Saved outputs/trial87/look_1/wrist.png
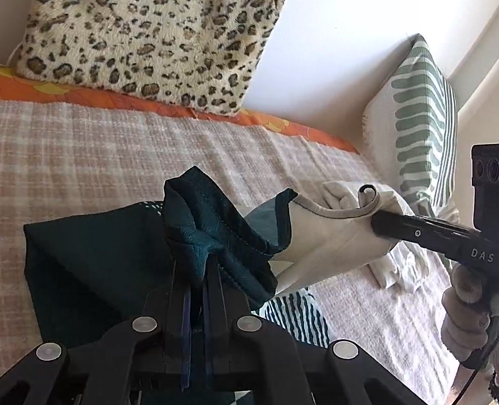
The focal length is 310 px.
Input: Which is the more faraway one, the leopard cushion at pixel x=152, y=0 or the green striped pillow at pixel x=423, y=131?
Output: green striped pillow
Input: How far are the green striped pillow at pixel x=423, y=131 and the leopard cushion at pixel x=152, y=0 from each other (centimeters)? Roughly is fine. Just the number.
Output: 79
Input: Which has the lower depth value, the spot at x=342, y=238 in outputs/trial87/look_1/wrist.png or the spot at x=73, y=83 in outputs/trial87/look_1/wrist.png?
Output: spot at x=342, y=238 in outputs/trial87/look_1/wrist.png
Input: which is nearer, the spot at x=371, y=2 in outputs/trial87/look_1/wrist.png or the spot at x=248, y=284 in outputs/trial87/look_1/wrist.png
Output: spot at x=248, y=284 in outputs/trial87/look_1/wrist.png
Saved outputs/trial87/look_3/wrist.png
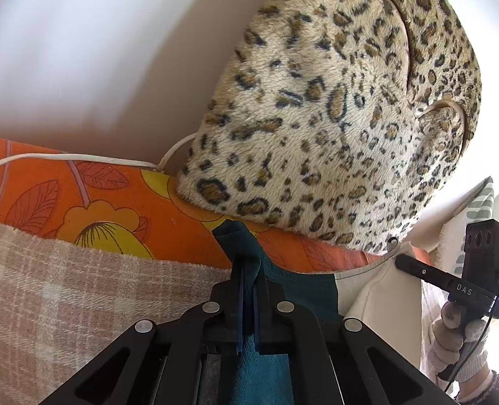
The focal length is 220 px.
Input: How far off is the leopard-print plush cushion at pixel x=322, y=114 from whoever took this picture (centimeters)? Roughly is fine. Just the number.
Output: 16
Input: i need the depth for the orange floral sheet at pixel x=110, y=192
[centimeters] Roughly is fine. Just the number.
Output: 14
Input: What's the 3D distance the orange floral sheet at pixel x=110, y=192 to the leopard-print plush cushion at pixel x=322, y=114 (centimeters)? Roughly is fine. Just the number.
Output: 18
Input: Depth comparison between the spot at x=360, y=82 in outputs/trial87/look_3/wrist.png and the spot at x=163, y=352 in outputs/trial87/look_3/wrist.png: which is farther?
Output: spot at x=360, y=82 in outputs/trial87/look_3/wrist.png
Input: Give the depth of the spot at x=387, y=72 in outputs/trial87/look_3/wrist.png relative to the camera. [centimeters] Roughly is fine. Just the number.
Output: 14
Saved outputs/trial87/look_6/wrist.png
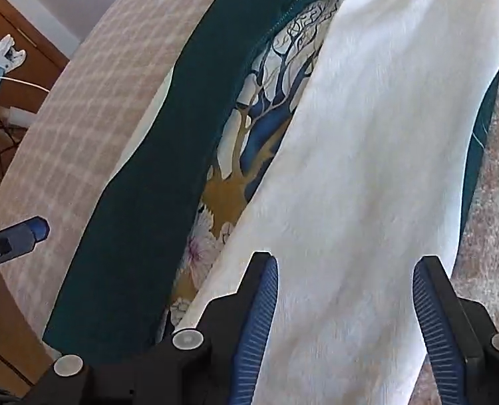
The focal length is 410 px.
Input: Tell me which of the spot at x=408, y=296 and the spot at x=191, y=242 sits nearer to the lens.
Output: spot at x=408, y=296
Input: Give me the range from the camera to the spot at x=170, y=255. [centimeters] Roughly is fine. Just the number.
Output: 23
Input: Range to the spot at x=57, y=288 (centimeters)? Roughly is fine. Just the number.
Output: 31
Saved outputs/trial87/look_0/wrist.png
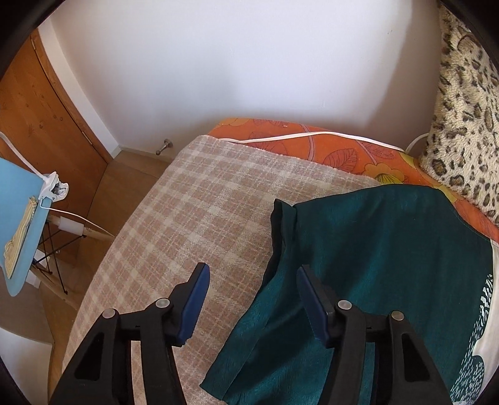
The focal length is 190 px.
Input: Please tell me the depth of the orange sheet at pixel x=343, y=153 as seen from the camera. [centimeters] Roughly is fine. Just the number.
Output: 22
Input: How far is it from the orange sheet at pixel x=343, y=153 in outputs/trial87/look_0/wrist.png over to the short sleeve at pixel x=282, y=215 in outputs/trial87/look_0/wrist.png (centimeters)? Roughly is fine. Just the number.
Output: 14
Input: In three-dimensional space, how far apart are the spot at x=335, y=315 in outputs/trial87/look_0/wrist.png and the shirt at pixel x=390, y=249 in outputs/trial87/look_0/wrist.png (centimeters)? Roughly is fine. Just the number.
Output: 11
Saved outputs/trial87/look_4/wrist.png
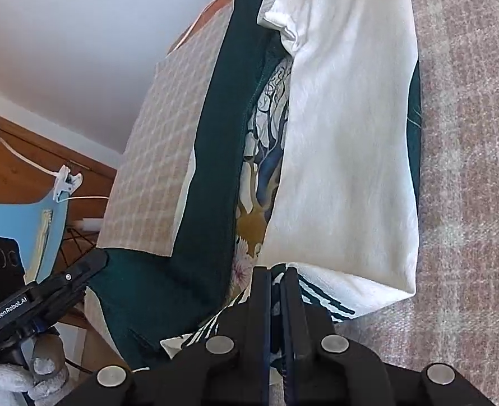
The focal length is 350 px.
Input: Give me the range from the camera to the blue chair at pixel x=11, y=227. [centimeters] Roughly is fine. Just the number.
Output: 103
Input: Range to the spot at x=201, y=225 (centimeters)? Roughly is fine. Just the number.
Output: 30
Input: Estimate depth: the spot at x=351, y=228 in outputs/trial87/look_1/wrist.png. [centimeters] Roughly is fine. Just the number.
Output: 23
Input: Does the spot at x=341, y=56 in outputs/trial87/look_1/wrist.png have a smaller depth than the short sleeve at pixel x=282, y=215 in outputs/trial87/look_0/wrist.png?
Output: no
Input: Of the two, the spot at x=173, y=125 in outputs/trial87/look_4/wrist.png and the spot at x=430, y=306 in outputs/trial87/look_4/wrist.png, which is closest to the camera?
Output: spot at x=430, y=306 in outputs/trial87/look_4/wrist.png
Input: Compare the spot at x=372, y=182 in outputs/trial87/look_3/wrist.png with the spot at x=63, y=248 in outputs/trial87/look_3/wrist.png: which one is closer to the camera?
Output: spot at x=63, y=248 in outputs/trial87/look_3/wrist.png
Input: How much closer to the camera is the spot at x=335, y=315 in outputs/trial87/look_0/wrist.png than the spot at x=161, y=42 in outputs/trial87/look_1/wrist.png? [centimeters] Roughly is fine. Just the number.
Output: 30
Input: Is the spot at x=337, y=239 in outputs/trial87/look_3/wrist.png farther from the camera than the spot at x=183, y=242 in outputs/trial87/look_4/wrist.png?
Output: no
